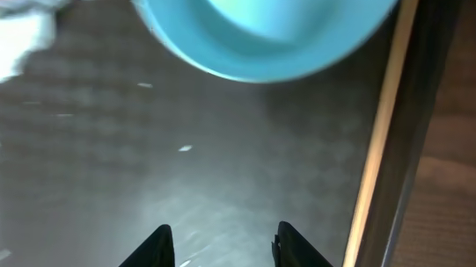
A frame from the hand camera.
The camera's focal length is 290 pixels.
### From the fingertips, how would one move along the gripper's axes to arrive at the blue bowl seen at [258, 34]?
22 mm to the right, 60 mm up, 106 mm forward.

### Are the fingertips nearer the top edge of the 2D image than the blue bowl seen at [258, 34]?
No.

